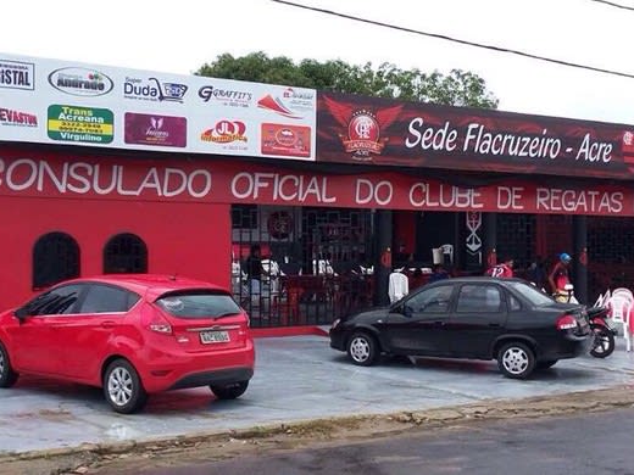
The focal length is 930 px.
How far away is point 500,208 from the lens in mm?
22003

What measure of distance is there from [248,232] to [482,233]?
679cm

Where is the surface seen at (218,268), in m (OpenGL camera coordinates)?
(-1.89, -0.60, -17.85)

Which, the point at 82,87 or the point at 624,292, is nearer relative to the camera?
the point at 82,87

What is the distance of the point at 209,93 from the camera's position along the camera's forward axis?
54.5 ft

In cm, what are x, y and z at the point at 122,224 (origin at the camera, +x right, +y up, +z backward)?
(-350, 23, -1661)

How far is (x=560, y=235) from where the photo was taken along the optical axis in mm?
26055

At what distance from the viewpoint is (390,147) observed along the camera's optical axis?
19024mm

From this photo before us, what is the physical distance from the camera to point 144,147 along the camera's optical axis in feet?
52.1

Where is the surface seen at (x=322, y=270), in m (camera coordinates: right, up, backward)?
(0.12, -0.72, -20.04)

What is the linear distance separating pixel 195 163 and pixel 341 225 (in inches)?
169

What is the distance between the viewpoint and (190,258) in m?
17.5

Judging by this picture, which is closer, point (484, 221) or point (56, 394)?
point (56, 394)

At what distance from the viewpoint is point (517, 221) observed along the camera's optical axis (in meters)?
24.5

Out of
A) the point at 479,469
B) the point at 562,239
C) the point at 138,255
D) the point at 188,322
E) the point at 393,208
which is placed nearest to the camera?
the point at 479,469

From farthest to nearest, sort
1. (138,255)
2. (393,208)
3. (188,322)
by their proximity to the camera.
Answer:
(393,208)
(138,255)
(188,322)

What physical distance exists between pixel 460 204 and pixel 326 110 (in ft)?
15.3

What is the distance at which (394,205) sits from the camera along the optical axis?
19.9 meters

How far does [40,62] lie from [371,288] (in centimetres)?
914

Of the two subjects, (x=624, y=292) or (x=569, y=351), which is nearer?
(x=569, y=351)

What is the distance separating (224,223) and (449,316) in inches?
218

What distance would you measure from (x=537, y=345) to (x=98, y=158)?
8.11 metres

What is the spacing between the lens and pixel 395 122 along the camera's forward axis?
19072mm
